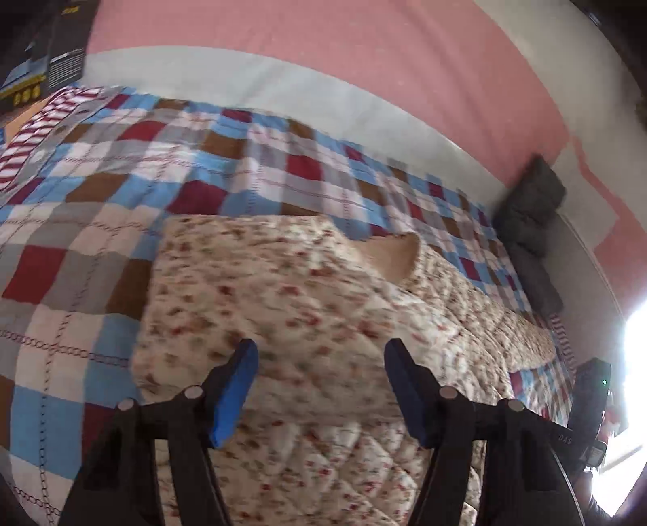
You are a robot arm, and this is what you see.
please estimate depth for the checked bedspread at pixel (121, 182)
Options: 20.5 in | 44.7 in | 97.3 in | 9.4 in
9.4 in
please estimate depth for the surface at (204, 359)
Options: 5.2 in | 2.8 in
5.2 in
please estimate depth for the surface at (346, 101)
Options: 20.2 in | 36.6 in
20.2 in
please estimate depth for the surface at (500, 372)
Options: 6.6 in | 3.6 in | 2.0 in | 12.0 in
12.0 in
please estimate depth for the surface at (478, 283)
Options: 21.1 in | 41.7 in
21.1 in
